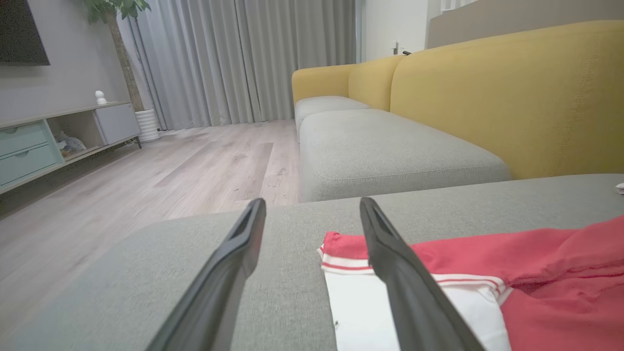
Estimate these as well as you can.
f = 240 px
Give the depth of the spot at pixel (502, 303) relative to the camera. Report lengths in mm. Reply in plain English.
The distance from the camera to the spot at pixel (502, 303) comes out to 181 mm.
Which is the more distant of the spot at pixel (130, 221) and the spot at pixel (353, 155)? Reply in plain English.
Ranking the spot at pixel (130, 221) and the spot at pixel (353, 155) by depth, the farther comes out as the spot at pixel (130, 221).
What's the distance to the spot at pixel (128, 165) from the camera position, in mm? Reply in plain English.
The photo places the spot at pixel (128, 165) at a depth of 1991 mm.
